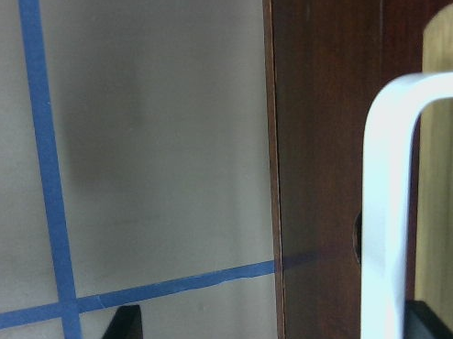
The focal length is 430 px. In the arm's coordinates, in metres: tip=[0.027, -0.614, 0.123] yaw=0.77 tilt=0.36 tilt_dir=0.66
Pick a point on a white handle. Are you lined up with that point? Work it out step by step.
White handle: at (394, 112)
Spot straight below the gripper: (187, 221)
Offset right in the picture ~ 0.022 m
Offset up in the picture ~ 0.076 m
Picture right, in the arm's axes = (cos(yaw), sin(yaw)) = (cos(0.77), sin(0.77)) = (0.718, 0.696)
Picture up, in the arm's axes = (-sin(yaw), cos(yaw)) = (-0.696, 0.718)
Move = offset right * picture right + offset up * picture up = 0.022 * (0.718, 0.696) + 0.076 * (-0.696, 0.718) = (-0.037, 0.070) m
New position = tip + move = (0.027, -0.614) + (-0.037, 0.070) = (-0.010, -0.544) m
Distance to move = sqrt((-0.037)**2 + 0.070**2) = 0.079 m
Lined up (within 0.02 m)? 0.079 >= 0.02, so no
